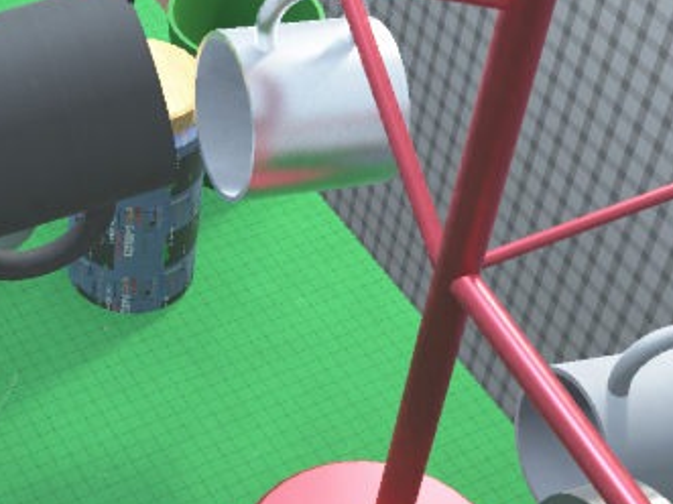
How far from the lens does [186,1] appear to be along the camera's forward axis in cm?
94.1

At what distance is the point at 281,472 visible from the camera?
32.94 inches

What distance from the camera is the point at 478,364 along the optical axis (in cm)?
151.2

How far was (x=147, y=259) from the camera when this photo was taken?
0.863 m

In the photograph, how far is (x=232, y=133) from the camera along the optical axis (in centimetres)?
79.0

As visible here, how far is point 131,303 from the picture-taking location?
2.904 ft

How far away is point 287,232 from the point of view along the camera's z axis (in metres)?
0.960
